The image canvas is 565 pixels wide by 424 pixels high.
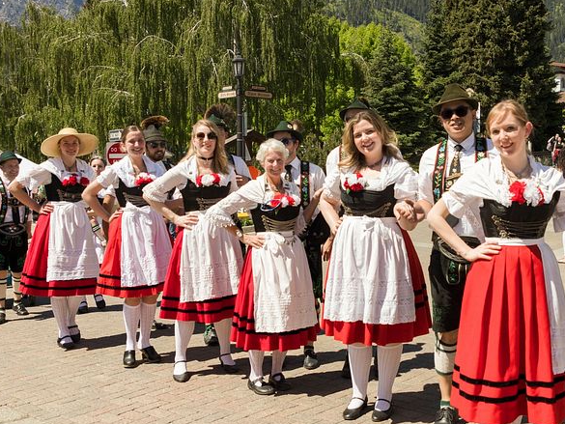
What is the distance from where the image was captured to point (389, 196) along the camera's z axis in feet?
17.8

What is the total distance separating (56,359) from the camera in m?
7.82

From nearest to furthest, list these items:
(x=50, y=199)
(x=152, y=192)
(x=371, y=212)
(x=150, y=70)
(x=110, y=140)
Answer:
(x=371, y=212), (x=152, y=192), (x=50, y=199), (x=110, y=140), (x=150, y=70)

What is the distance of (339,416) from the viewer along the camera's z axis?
5678 mm

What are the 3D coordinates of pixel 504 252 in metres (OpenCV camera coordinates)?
(1.21, 0.22, 4.07)

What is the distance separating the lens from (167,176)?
6.68m

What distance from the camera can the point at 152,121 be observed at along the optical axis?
8.36 metres

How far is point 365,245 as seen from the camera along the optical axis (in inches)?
213

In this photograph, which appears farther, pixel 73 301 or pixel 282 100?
pixel 282 100

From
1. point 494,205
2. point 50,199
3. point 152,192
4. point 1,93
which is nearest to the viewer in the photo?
point 494,205

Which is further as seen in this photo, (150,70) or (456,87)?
(150,70)

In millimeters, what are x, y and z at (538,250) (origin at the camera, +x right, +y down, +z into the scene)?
(1396, 211, 4078)

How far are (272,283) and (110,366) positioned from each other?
2.29 meters

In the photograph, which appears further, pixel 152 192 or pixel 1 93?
pixel 1 93

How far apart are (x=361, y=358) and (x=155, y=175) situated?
3138 millimetres

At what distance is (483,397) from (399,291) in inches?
59.0

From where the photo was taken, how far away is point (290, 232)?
20.2ft

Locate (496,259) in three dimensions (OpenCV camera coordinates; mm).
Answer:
(1166, 257, 4075)

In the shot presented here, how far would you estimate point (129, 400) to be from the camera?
6.31 m

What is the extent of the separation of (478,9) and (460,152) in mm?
41516

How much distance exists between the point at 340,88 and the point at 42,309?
77.9ft

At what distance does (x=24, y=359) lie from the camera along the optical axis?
786 centimetres

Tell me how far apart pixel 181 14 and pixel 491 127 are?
2396 cm
